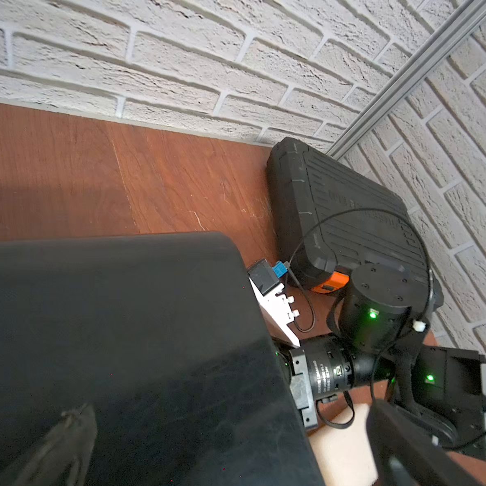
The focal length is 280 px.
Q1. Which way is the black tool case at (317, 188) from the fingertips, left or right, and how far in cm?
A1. From here, 14.5 centimetres right.

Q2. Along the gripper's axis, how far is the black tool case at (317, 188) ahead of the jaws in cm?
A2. 41.0 centimetres in the pointing direction.

